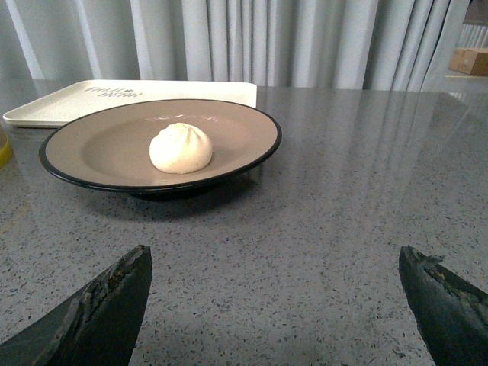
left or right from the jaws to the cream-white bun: Left.
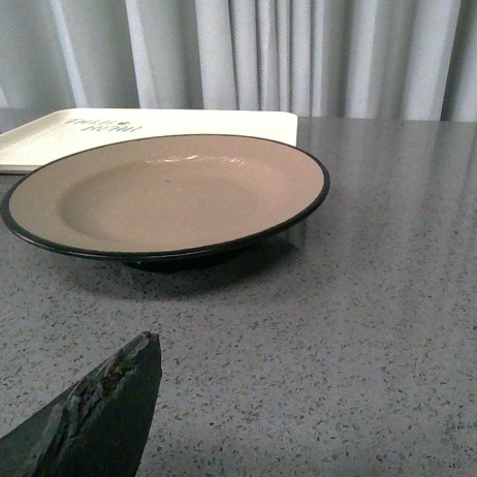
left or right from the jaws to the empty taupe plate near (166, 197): Left.
